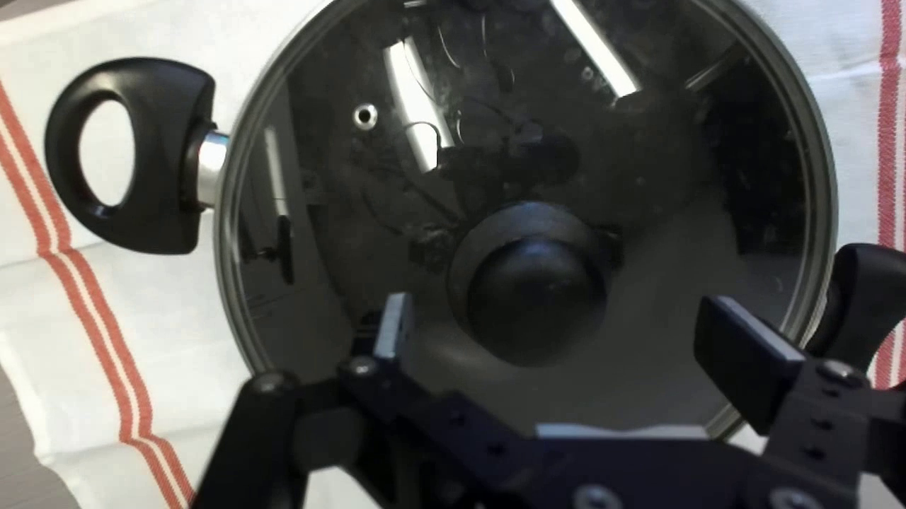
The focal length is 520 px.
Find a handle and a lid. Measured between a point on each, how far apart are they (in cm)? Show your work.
Handle: pixel (169, 167), depth ≈ 21.1 cm
Lid: pixel (524, 169), depth ≈ 18.8 cm
Offset across the image ≈ 14.1 cm
Depth offset = 21.1 - 18.8 = 2.3 cm
Distance = sqrt(offset across the image^2 + depth offset^2) = sqrt(14.1^2 + 2.3^2) = 14.3 cm
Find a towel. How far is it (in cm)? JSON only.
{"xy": [183, 319], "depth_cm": 34.4}
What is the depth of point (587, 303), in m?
0.160
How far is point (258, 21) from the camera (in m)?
0.289
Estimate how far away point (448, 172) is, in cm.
19.1
